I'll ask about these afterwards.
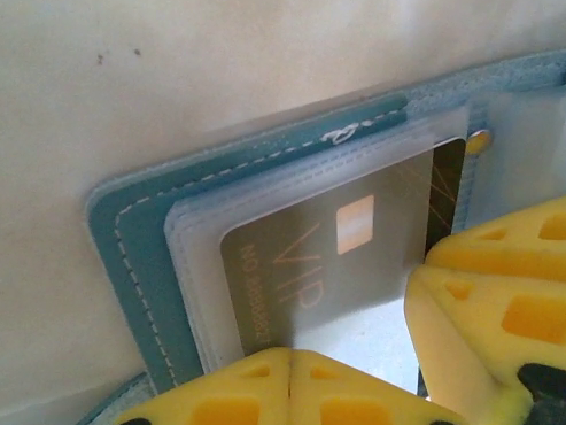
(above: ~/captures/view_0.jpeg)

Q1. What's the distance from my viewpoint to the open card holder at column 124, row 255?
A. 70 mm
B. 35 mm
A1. A

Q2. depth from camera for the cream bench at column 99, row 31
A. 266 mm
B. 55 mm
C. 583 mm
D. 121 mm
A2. B

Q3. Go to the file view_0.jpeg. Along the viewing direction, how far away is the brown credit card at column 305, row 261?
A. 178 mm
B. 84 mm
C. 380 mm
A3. B

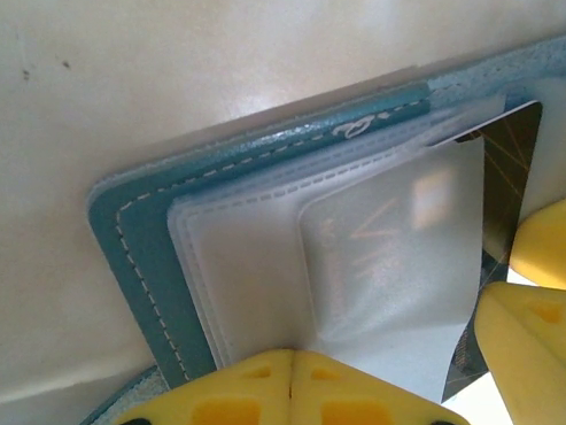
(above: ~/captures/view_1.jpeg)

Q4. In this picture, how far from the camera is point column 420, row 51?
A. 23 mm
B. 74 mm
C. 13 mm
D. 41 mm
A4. B

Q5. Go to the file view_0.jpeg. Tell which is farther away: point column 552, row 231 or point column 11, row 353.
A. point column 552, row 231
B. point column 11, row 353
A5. A

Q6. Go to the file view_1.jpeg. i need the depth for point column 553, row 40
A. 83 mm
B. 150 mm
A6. A

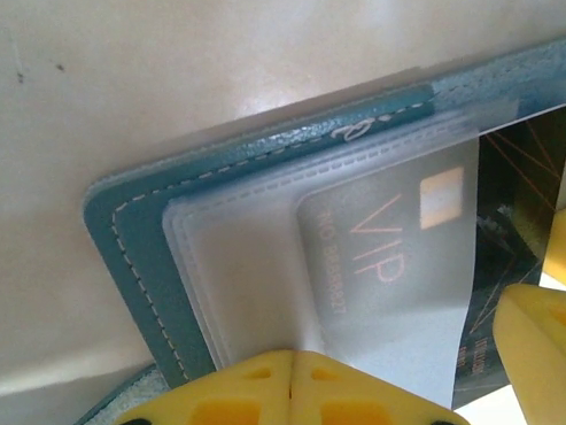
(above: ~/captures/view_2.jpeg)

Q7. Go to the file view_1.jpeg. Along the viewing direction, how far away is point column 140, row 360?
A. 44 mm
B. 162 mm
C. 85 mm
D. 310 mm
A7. C

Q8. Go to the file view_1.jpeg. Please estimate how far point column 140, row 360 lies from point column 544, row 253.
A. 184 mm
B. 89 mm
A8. B

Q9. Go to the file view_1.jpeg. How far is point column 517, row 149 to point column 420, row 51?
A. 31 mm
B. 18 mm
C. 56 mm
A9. A

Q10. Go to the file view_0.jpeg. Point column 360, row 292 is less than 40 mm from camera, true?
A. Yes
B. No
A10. B

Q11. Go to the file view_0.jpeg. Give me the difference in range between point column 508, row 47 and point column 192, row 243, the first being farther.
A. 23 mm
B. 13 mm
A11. A

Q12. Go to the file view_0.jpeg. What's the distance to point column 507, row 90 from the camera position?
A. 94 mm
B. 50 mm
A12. A

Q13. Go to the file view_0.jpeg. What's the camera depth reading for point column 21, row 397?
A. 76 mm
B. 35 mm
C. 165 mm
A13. A

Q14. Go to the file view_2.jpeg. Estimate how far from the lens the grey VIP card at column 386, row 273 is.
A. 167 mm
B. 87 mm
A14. B

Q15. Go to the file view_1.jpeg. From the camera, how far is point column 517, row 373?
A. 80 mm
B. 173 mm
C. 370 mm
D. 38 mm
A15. A

